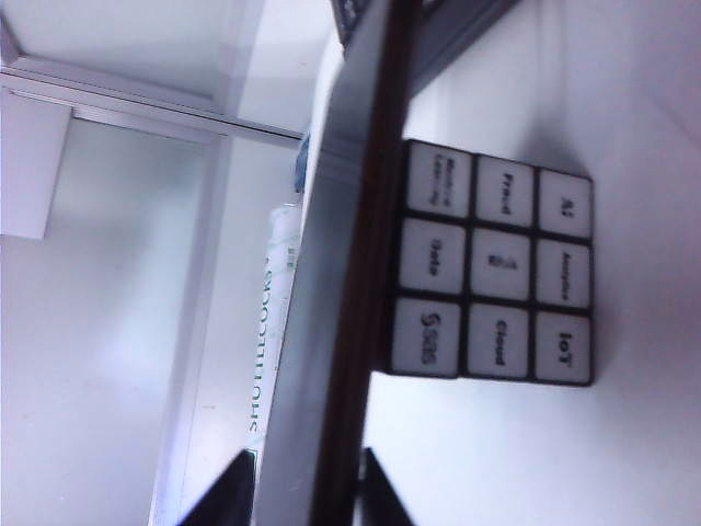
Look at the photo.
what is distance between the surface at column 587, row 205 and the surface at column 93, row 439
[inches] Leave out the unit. 26.5
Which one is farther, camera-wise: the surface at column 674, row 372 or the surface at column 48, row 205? surface at column 48, row 205
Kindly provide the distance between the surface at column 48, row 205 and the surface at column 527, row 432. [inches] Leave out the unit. 26.0
